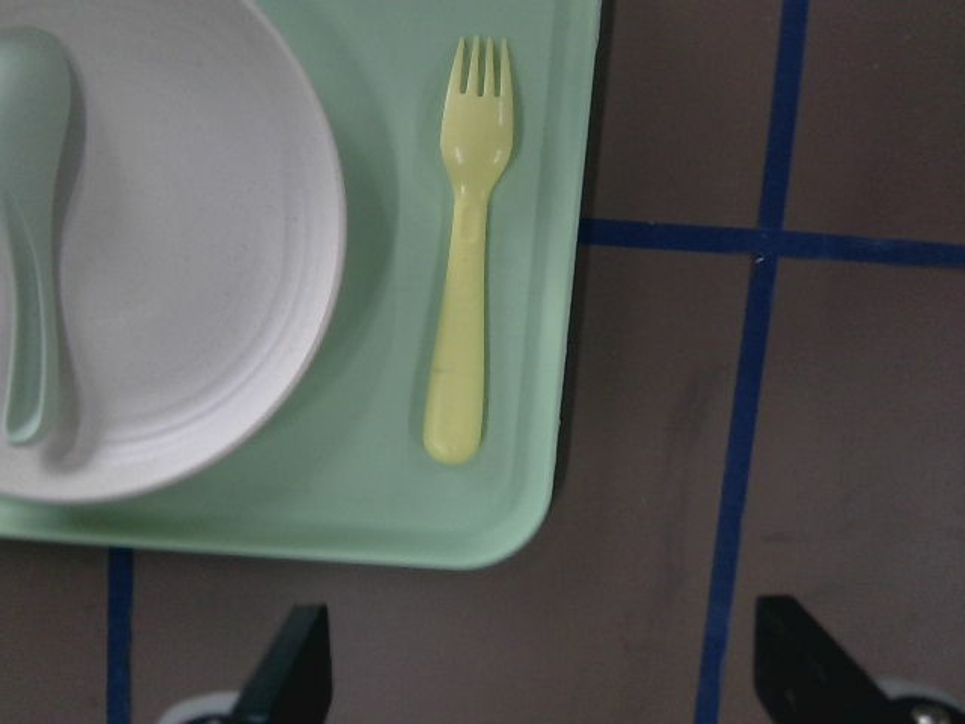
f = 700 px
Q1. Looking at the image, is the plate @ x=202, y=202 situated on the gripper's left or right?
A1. left

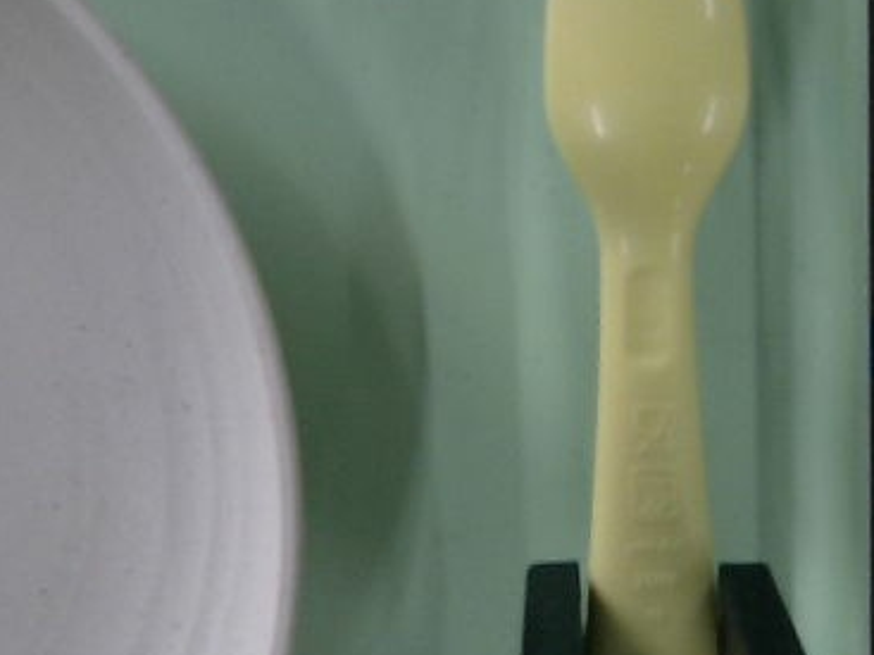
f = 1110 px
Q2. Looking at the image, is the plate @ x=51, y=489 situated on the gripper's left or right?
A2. left

